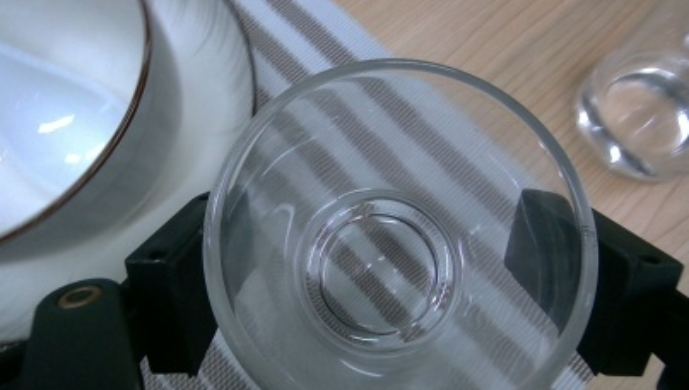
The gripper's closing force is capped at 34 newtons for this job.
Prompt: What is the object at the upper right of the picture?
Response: A clear drinking glass

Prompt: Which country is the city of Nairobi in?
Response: Nairobi is in Kenya.

Prompt: How far does the spot at pixel [672, 242] lie from the point of view of this shot, in centimetres? No need to be exact. Write numbers in words.
Response: Sixteen centimetres

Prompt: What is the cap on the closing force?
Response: 34 newtons

Prompt: distance from the spot at pixel [113, 315] to the white plate at pixel [207, 86], in centimetres? No need to be exact. Write numbers in words.
Response: Fourteen centimetres

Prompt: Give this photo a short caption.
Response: Gripper around a clear bowl at a table setting

Prompt: What's the camera depth reading for the white plate at pixel [207, 86], in centimetres? No need to be exact. Write numbers in words.
Response: Seventeen centimetres

Prompt: Let me know the depth of the white bowl at pixel [53, 101]. Answer in centimetres. No need to be exact. Write numbers in words.
Response: Fourteen centimetres

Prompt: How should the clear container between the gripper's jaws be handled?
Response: Grip it gently and evenly, since it looks breakable and could slip.

